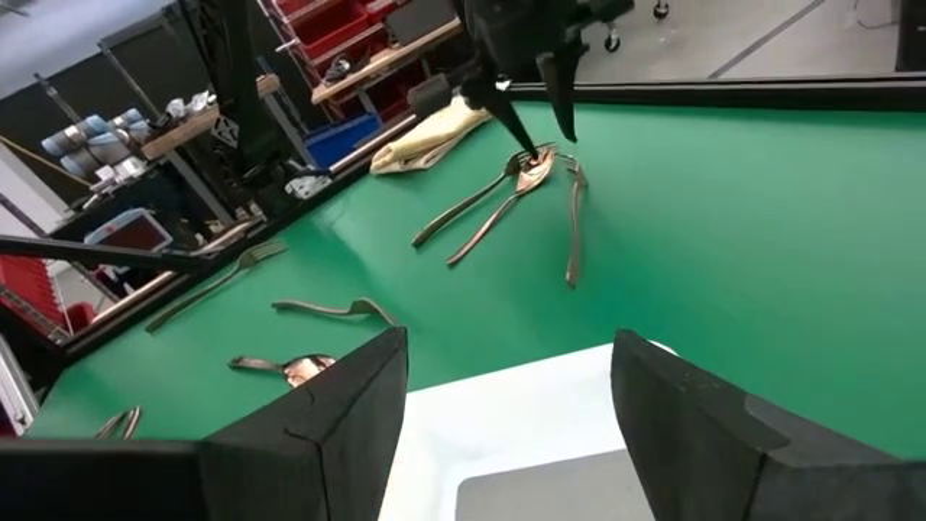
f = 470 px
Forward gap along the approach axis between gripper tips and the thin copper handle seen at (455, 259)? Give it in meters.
Only counting the approach direction, the thin copper handle seen at (455, 259) is forward of the fingertip plane by 0.283 m.
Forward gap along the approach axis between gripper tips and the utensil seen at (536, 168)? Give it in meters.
Only counting the approach direction, the utensil seen at (536, 168) is forward of the fingertip plane by 0.361 m.
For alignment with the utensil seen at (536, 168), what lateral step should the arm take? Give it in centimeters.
To be in line with the utensil seen at (536, 168), the fingertips should slide 5.7 cm right.
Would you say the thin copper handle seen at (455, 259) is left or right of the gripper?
To line up with the thin copper handle seen at (455, 259), the gripper must shift left.
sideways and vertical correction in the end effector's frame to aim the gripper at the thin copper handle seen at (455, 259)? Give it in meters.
Aligning the claw with the thin copper handle seen at (455, 259) in the end effector's frame takes 0.020 m left and 0.083 m down.
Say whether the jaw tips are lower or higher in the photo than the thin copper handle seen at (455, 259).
In the photo, the jaw tips appear lower than the thin copper handle seen at (455, 259).
